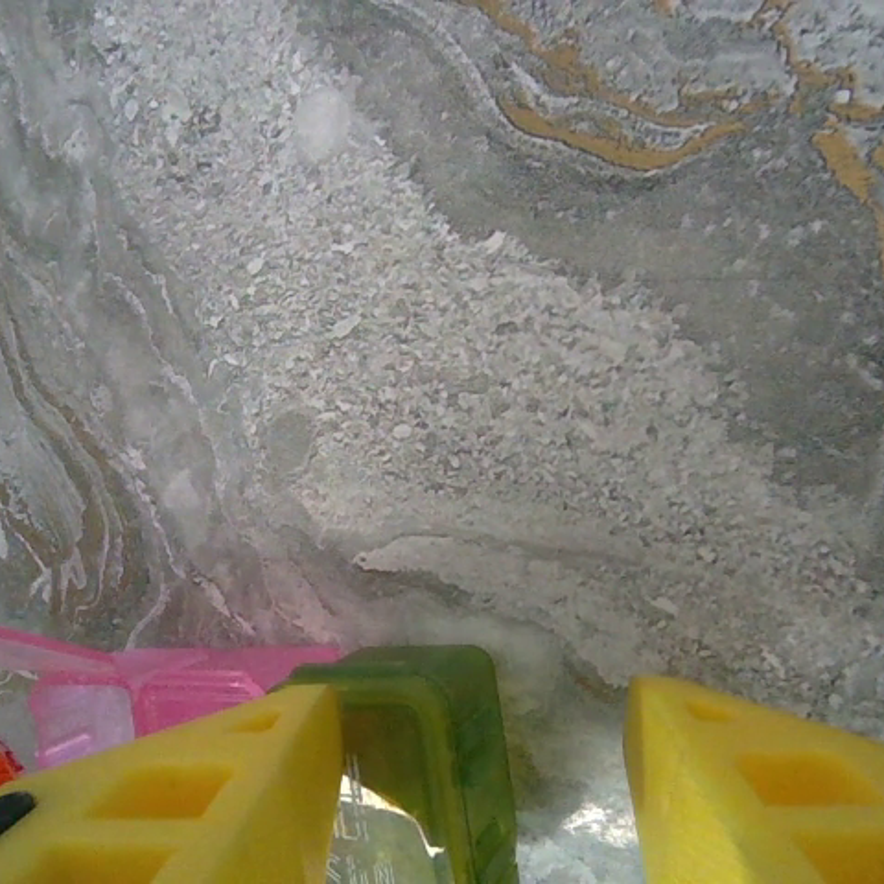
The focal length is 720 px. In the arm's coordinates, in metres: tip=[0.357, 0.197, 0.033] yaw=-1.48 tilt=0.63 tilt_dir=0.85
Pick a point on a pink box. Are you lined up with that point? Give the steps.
Pink box: pixel (172, 691)
Going straight down, the gripper lands at: (534, 676)
Gap right in the image: about -0.050 m
Gap up in the image: about -0.002 m
Image right, in the arm's axes = (cos(yaw), sin(yaw)) = (cos(-1.48), sin(-1.48)) = (0.091, -0.996)
Image up, in the arm's axes = (-sin(yaw), cos(yaw)) = (0.996, 0.091)
Move = gap right * image right + gap up * image up = -0.050 * (0.091, -0.996) + (-0.002) * (0.996, 0.091) = (-0.007, 0.050) m
Target = tip + move = (0.357, 0.197) + (-0.007, 0.050) = (0.350, 0.247) m
Length of the move = sqrt((-0.007)^2 + 0.050^2) = 0.050 m
Lined up (within 0.02 m)? 0.050 >= 0.02, so no
